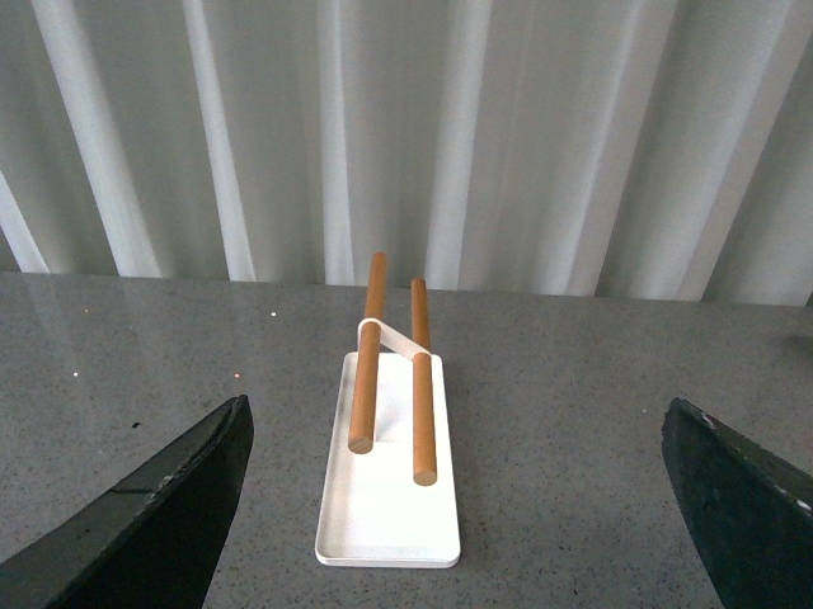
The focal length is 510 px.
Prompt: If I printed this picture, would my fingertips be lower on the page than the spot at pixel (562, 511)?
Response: No.

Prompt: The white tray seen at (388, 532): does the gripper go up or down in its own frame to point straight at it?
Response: Down.

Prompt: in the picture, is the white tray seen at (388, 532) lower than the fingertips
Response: Yes.

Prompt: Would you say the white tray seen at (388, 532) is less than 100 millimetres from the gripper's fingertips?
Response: No.

